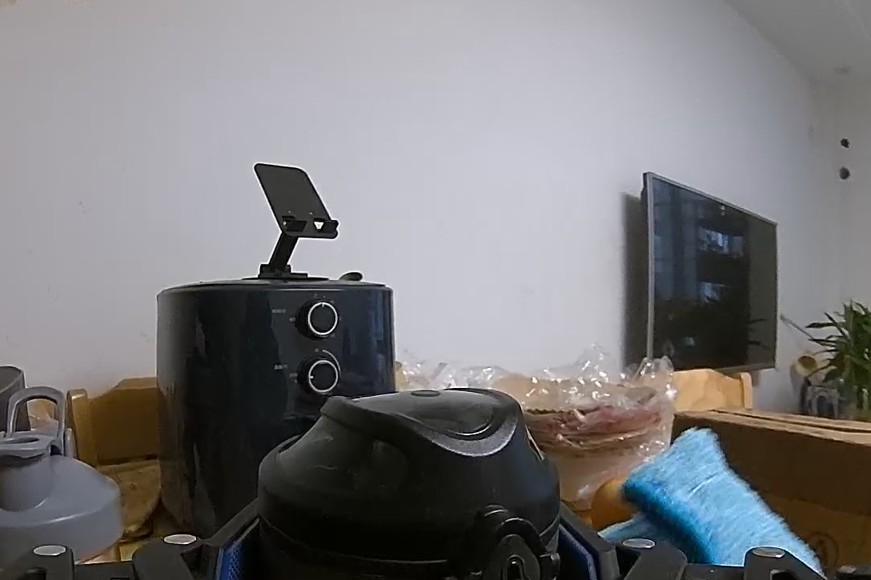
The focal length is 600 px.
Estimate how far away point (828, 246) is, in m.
2.57
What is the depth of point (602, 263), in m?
1.49
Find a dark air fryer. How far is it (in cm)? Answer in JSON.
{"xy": [276, 389], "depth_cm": 56.9}
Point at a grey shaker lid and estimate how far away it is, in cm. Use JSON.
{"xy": [32, 517], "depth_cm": 22.0}
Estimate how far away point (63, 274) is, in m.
0.81
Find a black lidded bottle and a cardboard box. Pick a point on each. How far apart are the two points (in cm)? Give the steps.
Black lidded bottle: pixel (408, 525), depth ≈ 9.9 cm
Cardboard box: pixel (812, 477), depth ≈ 42.0 cm
Gap across the image ≈ 35.2 cm
Depth gap = 42.0 - 9.9 = 32.1 cm
Straight-line distance = √(gap across the image² + depth gap²) = √(35.2² + 32.1²) = 47.6 cm
